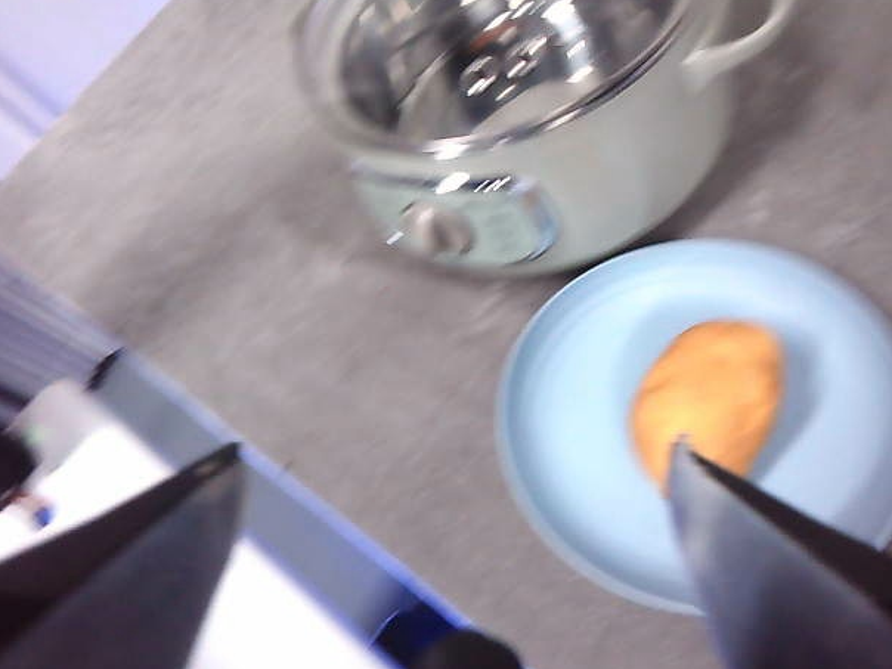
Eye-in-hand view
Someone says the lid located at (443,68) is farther from the camera than the orange-brown potato. Are they right?

yes

Do you disagree or agree: the gripper isn't to the left of the orange-brown potato in the wrist camera image.

disagree

Were the photo printed and hung upside down on a wall, which of the lid or the orange-brown potato would be seen nearer the floor?

the lid

If a plate must go to the left of both the lid and the orange-brown potato in the image, which one must it go beside, the orange-brown potato or the lid?

the lid

If the photo were flipped vertically, which side would the plate located at (838,455) be on, right or left?

right

